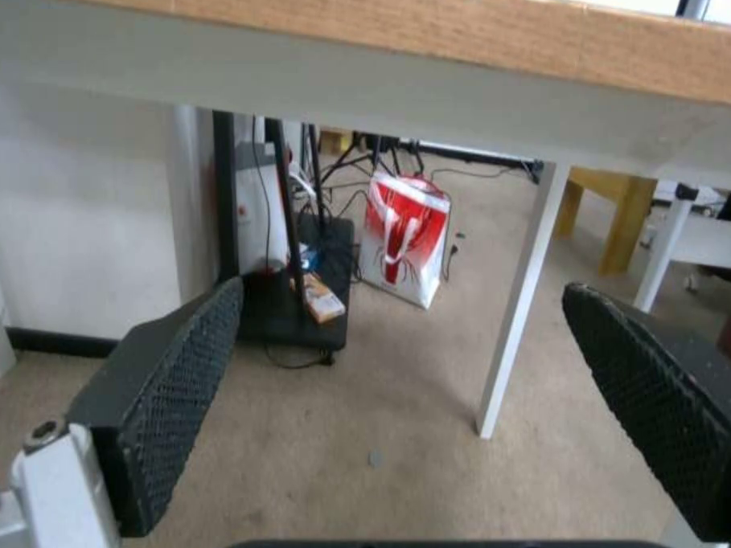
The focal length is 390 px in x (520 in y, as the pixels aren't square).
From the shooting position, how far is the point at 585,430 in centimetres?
105.7

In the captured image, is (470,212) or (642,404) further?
(470,212)

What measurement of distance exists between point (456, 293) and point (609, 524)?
772 millimetres

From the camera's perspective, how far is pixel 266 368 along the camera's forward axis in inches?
42.76

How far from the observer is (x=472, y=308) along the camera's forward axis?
1.45m

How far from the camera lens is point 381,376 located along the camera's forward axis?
44.09 inches

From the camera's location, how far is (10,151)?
83.6 cm

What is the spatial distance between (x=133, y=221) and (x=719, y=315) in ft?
7.13

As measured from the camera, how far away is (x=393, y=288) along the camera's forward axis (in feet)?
4.65

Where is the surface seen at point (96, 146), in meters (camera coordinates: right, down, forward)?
(-0.576, -0.205, 0.833)

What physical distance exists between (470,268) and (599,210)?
135.8 centimetres

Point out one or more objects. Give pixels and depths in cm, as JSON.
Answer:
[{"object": "red-and-white shopping bag", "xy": [402, 239], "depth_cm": 132.8}]

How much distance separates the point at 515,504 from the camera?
2.840ft

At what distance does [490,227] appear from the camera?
204.7cm

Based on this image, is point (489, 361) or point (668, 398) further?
point (489, 361)

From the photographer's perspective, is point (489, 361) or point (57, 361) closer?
point (57, 361)

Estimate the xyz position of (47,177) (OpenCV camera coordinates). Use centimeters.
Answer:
(-70.2, -16.0, 85.6)

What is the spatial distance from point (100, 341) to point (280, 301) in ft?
1.54
